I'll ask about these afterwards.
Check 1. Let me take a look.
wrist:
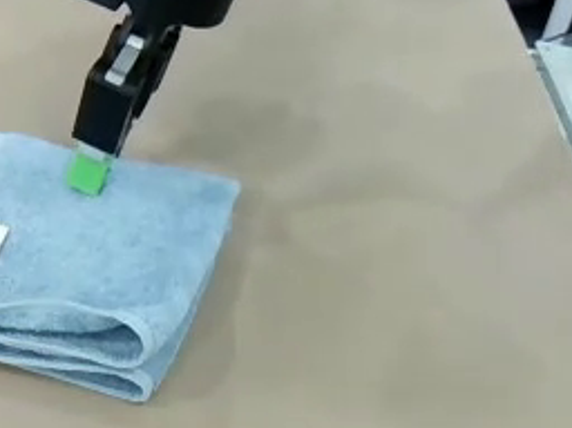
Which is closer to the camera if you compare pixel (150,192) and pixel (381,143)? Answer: Pixel (150,192).
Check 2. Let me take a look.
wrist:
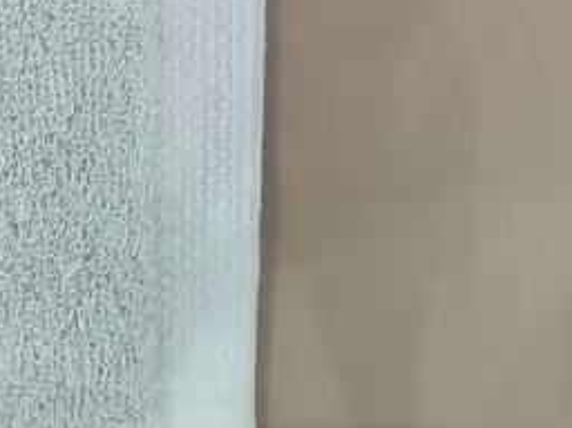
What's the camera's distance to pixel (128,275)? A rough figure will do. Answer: 14 cm.
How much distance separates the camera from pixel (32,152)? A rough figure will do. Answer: 13 cm.
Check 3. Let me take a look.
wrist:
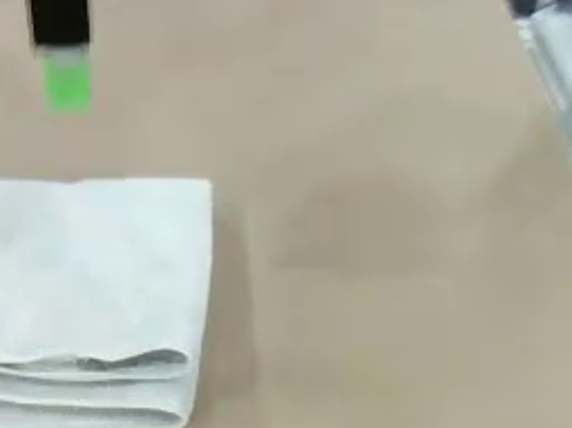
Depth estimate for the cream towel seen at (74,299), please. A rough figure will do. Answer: 51 cm.
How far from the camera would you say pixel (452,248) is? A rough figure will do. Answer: 57 cm.
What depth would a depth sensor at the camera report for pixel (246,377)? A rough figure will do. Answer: 49 cm.
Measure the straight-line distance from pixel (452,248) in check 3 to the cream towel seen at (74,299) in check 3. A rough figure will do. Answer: 26 cm.
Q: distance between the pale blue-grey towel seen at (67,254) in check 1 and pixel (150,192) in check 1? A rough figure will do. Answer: 7 cm.
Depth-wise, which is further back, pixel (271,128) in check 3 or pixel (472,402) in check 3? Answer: Pixel (271,128) in check 3.
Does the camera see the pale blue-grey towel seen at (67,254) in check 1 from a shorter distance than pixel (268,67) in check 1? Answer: Yes.
